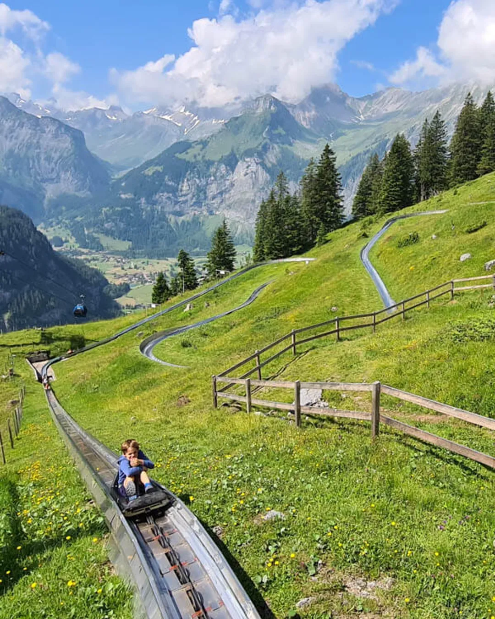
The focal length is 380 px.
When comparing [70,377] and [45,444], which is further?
[70,377]

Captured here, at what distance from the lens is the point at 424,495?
7875 millimetres

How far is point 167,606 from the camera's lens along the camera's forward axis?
5.41 m

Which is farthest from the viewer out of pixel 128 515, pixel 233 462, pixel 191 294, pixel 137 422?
pixel 191 294

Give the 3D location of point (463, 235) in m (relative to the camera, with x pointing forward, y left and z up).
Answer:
(38.56, -21.85, 7.45)

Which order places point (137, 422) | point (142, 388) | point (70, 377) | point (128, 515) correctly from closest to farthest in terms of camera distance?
point (128, 515) → point (137, 422) → point (142, 388) → point (70, 377)

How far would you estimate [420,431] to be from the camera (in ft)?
30.0

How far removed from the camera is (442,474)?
28.4ft

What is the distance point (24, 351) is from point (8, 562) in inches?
2864

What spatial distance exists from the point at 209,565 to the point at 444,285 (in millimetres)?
27373

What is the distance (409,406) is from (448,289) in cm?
1860

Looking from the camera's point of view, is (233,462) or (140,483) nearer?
(140,483)

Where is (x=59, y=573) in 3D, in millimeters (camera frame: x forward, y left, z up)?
(6594, 3259, -4569)

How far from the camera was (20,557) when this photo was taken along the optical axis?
712 cm

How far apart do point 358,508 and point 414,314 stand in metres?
20.7

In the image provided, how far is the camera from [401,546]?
663 centimetres

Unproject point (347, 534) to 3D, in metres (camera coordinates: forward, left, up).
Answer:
(7.07, -1.85, -4.18)

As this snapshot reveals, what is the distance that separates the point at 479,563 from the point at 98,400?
30475 millimetres

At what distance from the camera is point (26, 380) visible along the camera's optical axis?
5228cm

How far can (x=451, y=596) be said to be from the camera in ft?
18.2

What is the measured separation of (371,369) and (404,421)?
539cm

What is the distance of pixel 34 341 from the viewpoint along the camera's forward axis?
7512 cm

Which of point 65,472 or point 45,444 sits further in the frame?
point 45,444
